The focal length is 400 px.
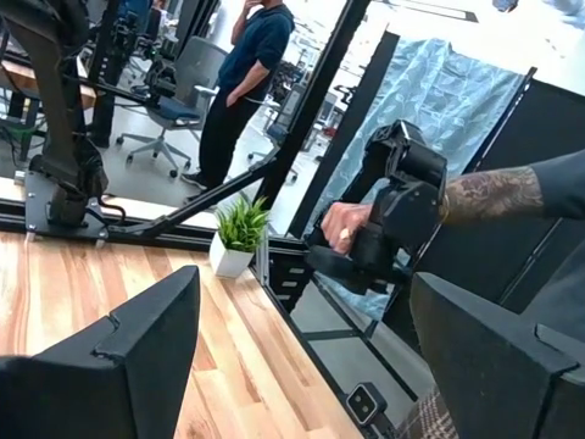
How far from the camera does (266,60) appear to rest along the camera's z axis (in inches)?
97.03

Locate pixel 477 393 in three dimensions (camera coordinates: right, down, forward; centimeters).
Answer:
(3.7, 3.5, 8.0)

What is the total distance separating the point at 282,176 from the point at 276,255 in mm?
220

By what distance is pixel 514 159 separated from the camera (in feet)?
7.20

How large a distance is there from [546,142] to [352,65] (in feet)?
5.91

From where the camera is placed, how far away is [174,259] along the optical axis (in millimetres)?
781

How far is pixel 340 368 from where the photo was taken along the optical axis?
2.19 m

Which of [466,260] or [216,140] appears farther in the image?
[216,140]

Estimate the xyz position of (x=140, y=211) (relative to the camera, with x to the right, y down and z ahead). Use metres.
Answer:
(-0.326, -0.017, 0.842)

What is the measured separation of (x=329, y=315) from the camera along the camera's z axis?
2648 millimetres

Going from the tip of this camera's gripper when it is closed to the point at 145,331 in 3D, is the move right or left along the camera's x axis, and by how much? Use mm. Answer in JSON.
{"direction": "left", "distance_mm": 34}

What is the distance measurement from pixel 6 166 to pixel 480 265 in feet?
9.31

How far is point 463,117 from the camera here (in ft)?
7.79

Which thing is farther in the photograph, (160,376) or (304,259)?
(304,259)

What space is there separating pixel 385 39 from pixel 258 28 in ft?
3.08

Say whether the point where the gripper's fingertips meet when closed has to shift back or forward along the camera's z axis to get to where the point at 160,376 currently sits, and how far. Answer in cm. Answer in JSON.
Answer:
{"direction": "back", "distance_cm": 3.7}

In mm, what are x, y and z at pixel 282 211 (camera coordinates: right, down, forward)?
(-94, -70, 3530)

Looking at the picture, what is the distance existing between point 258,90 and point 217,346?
2293mm

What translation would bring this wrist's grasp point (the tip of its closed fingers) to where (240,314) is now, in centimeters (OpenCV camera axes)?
(-10.3, 15.2, 60.8)

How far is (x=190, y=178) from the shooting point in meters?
3.38

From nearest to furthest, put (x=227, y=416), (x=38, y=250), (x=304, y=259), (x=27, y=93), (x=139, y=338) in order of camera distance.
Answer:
(x=139, y=338), (x=227, y=416), (x=38, y=250), (x=304, y=259), (x=27, y=93)

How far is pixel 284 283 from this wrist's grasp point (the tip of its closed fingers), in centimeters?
93.1

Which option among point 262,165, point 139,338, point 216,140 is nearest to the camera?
point 139,338

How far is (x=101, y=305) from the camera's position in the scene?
1.912 feet

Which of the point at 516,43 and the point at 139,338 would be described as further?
the point at 516,43

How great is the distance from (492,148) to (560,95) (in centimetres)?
39.9

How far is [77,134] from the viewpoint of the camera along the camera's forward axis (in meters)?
0.57
